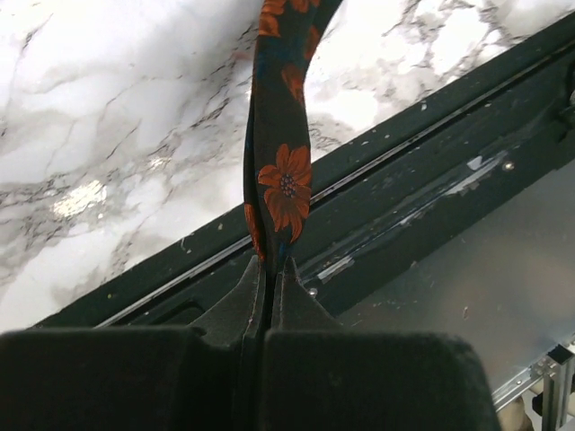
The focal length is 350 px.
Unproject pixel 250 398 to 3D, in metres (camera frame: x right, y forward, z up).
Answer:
(-0.007, 0.058, -0.030)

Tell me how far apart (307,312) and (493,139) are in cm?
33.6

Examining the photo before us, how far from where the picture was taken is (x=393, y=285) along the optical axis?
37.1cm

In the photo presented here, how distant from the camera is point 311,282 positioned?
12.68 inches

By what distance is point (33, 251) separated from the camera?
224 mm

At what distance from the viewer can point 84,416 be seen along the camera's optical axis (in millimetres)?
29

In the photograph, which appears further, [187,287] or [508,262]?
[508,262]

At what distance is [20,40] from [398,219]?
0.301 m

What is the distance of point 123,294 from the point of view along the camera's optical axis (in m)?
0.263

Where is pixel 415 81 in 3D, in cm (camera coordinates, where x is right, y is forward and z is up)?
(10.0, 27.9, 11.1)

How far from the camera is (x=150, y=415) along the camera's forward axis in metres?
0.029

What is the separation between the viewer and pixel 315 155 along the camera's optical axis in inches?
10.75

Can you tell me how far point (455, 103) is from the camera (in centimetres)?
30.6

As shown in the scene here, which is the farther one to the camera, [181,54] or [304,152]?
[181,54]

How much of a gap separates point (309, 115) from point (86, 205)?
0.534 ft

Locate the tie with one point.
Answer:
(282, 171)

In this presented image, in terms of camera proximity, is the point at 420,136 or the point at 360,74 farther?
the point at 420,136

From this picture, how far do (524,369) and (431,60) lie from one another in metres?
0.580
